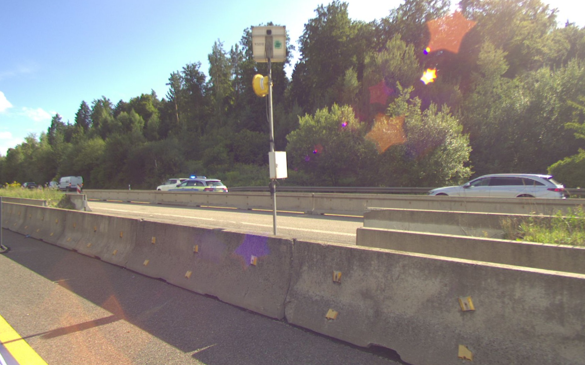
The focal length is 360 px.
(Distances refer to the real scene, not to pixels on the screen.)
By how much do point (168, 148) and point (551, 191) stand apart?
49.1 m

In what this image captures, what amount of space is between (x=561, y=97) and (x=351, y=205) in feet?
114

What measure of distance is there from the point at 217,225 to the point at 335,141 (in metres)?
20.5

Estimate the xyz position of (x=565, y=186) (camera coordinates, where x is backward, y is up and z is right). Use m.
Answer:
(-12.86, -0.11, 9.56)

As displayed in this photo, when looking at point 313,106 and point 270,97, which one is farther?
point 313,106

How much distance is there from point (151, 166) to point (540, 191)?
49.9 meters

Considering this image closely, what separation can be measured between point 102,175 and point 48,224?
6012 cm

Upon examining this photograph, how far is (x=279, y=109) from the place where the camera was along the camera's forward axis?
6714 cm

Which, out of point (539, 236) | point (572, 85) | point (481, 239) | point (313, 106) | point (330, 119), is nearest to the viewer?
point (539, 236)

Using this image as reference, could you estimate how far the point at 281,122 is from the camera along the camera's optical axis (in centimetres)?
6165

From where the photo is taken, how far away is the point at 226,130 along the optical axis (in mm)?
77066

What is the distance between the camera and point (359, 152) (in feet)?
96.9

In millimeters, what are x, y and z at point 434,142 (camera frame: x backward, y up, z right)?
(-25210, 2722, 9922)

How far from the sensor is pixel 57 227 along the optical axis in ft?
27.7

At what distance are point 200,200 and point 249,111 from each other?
54.9 meters

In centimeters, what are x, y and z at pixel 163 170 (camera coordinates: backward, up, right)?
(-5115, 178, -1894)

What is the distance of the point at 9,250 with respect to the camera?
306 inches

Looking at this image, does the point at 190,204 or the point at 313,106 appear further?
the point at 313,106

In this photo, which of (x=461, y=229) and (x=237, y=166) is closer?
(x=461, y=229)

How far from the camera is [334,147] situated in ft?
94.7

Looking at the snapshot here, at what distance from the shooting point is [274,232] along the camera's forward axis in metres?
9.19

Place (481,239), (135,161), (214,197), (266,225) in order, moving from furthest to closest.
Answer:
(135,161) → (214,197) → (266,225) → (481,239)

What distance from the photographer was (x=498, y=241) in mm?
5242
